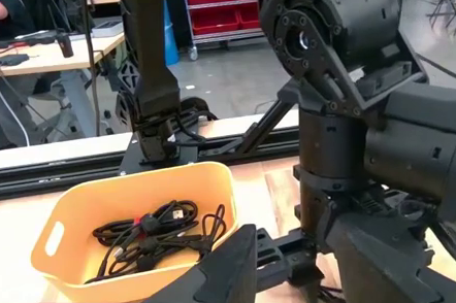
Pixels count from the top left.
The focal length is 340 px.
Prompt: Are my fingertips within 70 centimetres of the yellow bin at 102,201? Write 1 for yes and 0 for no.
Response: 1

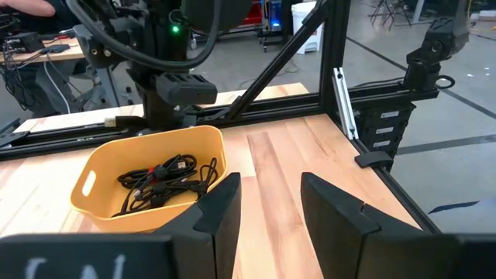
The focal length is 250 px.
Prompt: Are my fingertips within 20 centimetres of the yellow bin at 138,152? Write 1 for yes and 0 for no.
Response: 0

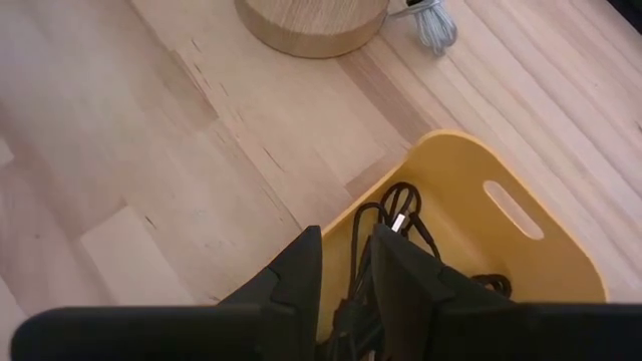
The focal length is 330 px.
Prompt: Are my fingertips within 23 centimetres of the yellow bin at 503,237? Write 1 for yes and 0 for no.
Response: 1

